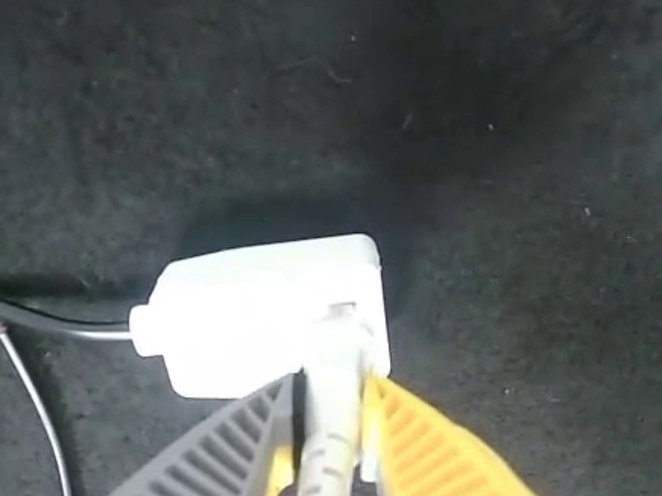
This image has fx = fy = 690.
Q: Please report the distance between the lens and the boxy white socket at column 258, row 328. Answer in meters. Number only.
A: 0.15
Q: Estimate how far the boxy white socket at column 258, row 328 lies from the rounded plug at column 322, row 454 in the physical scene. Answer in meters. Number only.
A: 0.04
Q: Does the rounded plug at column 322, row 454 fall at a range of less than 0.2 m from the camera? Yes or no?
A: Yes.
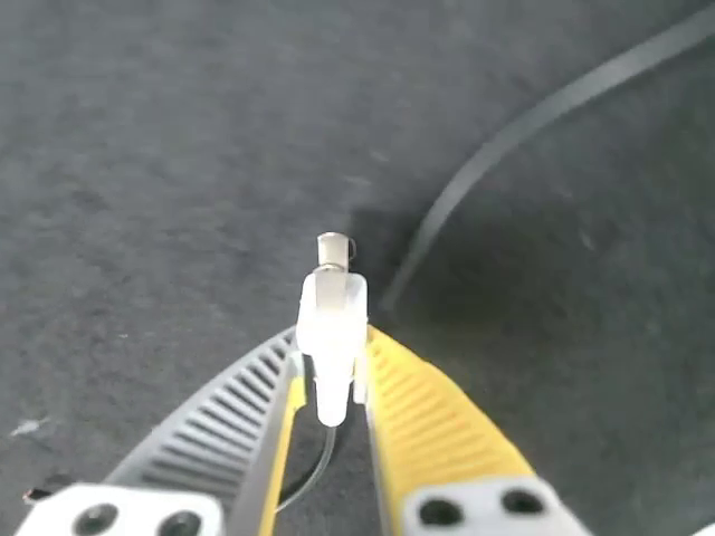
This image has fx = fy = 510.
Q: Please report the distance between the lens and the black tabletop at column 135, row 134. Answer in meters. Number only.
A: 0.11
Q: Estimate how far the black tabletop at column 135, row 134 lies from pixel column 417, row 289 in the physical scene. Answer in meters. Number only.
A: 0.07
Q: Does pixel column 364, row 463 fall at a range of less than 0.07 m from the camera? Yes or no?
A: No.
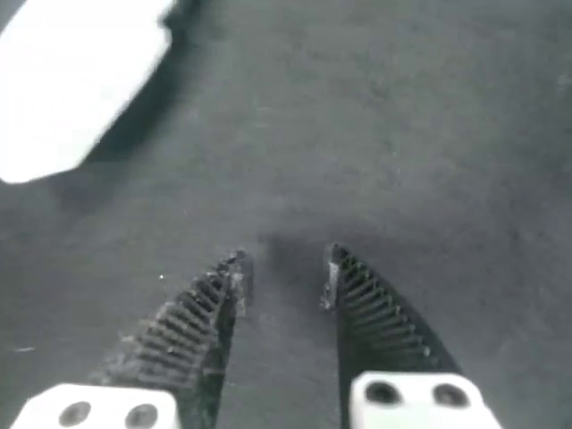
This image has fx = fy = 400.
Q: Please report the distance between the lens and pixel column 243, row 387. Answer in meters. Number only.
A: 0.15
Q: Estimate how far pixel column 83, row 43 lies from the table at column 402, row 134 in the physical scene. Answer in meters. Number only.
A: 0.09
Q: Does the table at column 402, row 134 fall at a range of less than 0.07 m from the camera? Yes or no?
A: No.
